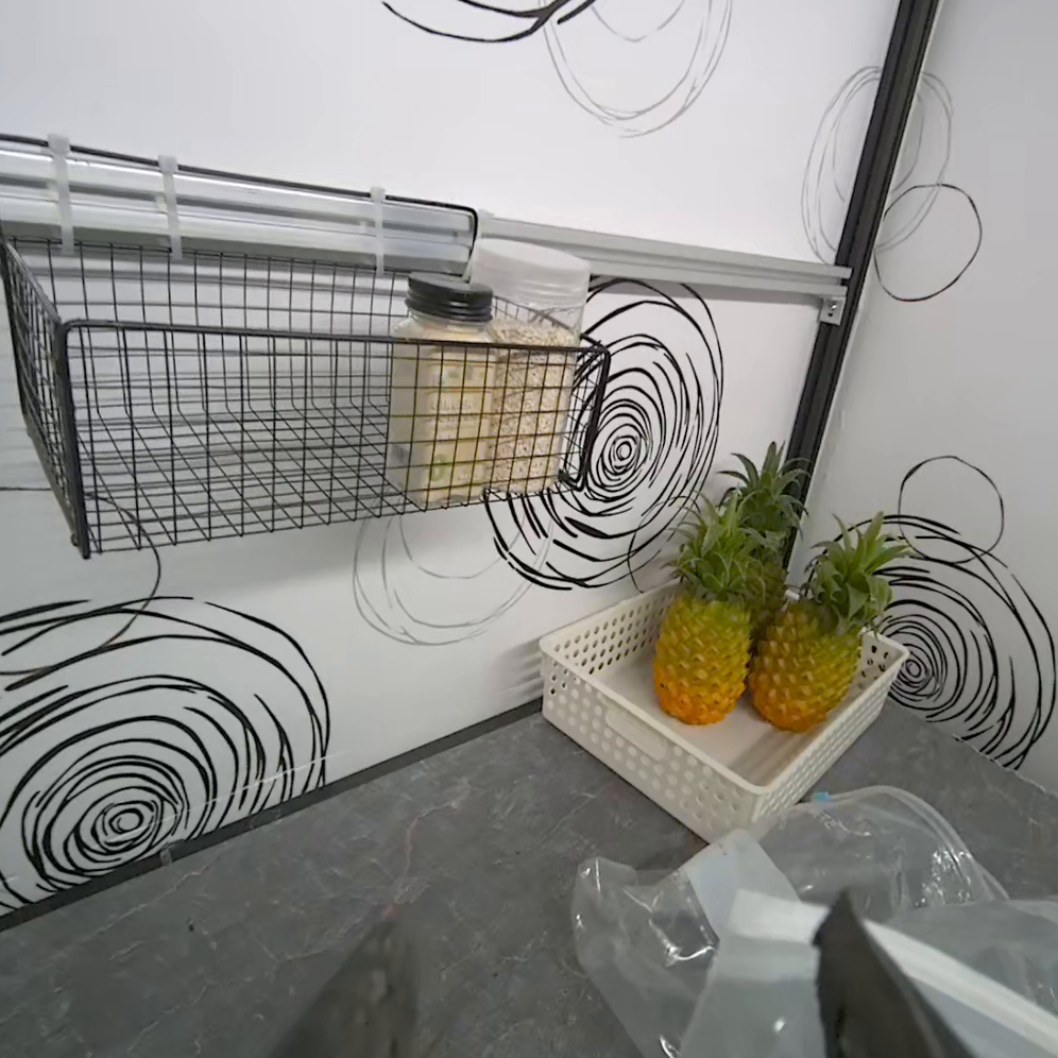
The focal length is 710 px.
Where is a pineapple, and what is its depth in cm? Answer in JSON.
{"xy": [804, 663], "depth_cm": 71.3}
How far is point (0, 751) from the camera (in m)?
0.446
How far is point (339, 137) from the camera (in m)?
0.437
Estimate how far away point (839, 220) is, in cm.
82.4
